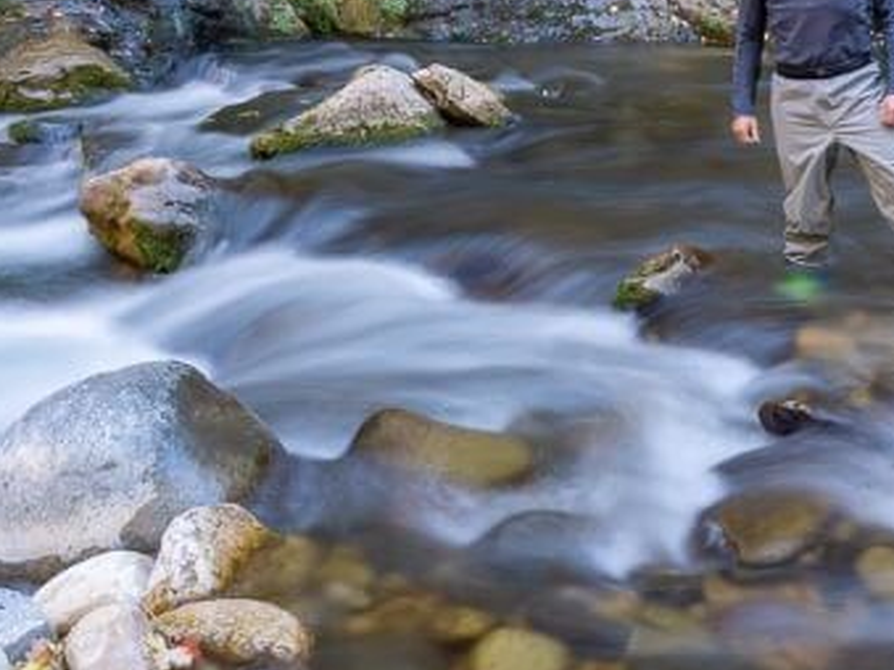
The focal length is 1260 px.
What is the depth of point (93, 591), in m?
3.455
